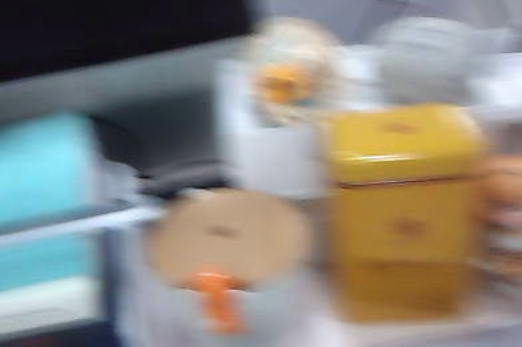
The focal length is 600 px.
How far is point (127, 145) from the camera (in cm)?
58.6
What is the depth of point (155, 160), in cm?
61.2
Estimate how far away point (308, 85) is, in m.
0.388
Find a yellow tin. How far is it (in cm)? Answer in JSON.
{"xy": [402, 224], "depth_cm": 36.3}
